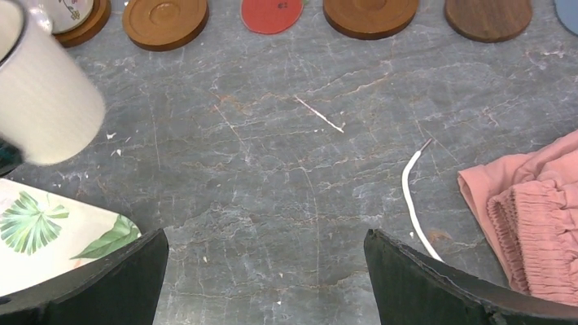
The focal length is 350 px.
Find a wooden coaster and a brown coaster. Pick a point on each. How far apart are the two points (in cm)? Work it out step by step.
Wooden coaster: at (367, 19), depth ≈ 39.9 cm
Brown coaster: at (163, 24), depth ≈ 43.4 cm
Offset in the image plane ≈ 24.4 cm
Depth offset = 43.4 − 39.9 = 3.5 cm
Distance = √(offset in the image plane² + depth offset²) = √(24.4² + 3.5²) = 24.6 cm
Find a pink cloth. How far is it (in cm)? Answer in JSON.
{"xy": [540, 195], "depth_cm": 27.2}
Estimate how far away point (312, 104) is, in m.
0.38
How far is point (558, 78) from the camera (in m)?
0.36
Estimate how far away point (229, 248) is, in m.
0.33
